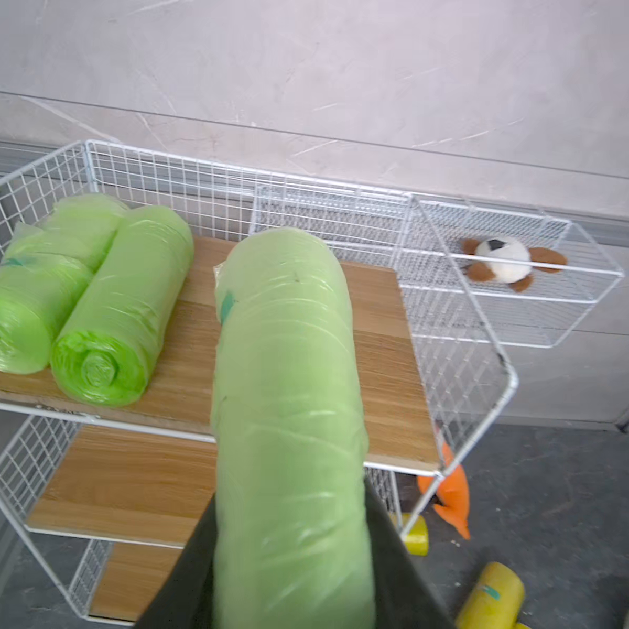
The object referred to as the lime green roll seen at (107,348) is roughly 13.8 cm long.
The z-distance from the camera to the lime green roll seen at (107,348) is 16.8 cm.
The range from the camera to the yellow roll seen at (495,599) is 46.0 cm.
